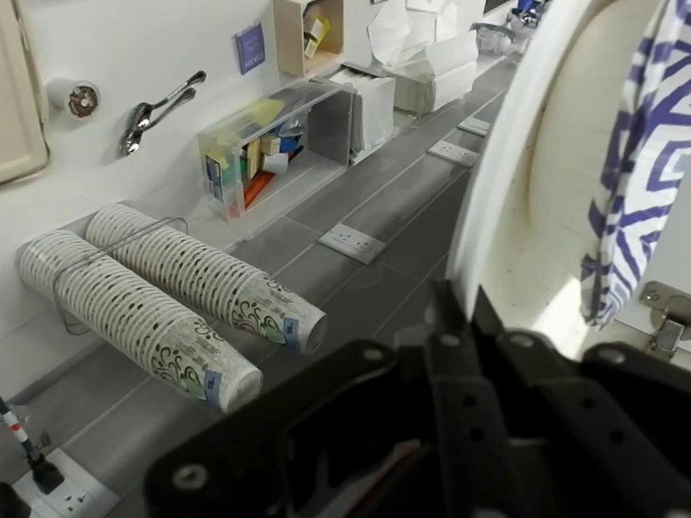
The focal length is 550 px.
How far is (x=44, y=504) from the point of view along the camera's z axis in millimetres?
618

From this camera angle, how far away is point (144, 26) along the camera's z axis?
0.77m

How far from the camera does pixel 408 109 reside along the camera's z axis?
1.37 meters

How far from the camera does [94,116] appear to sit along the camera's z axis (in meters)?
0.76

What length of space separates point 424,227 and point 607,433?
1.01 meters

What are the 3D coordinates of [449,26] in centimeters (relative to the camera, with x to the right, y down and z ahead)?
(31.0, -69.2, 162.5)

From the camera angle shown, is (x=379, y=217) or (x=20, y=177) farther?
(x=379, y=217)

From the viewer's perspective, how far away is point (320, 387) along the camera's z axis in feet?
0.35

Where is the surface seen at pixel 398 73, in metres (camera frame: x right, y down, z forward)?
(0.127, -0.447, 1.315)

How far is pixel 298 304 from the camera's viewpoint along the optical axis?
0.73m

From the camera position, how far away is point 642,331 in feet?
1.43

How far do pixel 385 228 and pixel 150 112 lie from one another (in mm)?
475

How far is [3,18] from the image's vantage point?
55.0 cm

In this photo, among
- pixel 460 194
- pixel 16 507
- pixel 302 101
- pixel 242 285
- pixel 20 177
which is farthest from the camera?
pixel 460 194

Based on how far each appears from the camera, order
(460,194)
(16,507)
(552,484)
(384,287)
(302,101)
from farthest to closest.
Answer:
(460,194), (302,101), (384,287), (16,507), (552,484)

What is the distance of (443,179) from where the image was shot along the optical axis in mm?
1228

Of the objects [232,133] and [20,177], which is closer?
[20,177]

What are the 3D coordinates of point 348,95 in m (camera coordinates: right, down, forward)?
(0.006, -0.331, 1.102)

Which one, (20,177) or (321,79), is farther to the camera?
(321,79)

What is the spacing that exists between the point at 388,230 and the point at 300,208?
18.5 centimetres

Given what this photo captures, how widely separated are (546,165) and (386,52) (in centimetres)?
129.4

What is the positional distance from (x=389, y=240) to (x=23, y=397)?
0.64 meters

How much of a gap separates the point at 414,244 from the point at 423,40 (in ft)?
2.45
